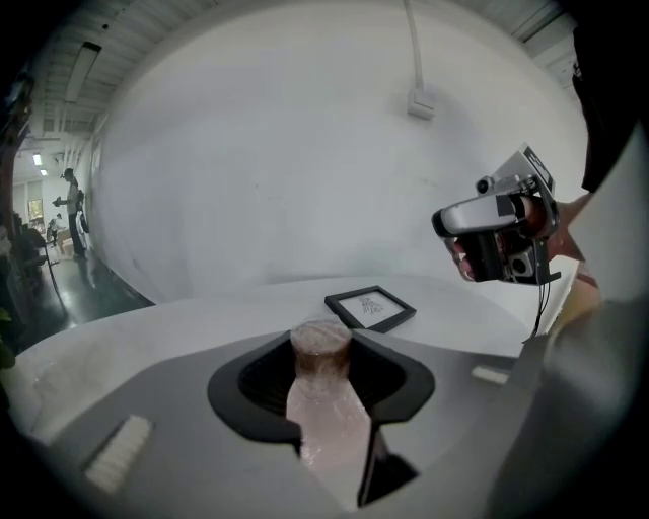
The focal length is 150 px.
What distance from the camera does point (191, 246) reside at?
0.617 m

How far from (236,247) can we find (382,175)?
60.7 centimetres

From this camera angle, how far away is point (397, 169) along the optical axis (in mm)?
423

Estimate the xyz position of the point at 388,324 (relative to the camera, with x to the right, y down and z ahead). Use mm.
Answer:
(108, 109, 226)

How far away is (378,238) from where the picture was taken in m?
0.500

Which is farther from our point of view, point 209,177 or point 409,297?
point 209,177

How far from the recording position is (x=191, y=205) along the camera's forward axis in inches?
21.64

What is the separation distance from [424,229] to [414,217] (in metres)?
0.059

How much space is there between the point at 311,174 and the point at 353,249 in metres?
0.289

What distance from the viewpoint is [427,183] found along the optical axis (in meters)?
0.420

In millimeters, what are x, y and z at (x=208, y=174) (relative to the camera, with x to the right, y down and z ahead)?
(-471, -346, 499)

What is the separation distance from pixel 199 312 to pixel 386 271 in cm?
55.1

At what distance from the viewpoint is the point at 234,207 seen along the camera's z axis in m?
0.531

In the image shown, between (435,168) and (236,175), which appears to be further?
(236,175)

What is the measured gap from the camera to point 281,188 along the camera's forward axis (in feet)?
1.604

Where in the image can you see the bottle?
(326, 400)

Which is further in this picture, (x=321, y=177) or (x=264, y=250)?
(x=264, y=250)

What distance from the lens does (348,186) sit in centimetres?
46.2
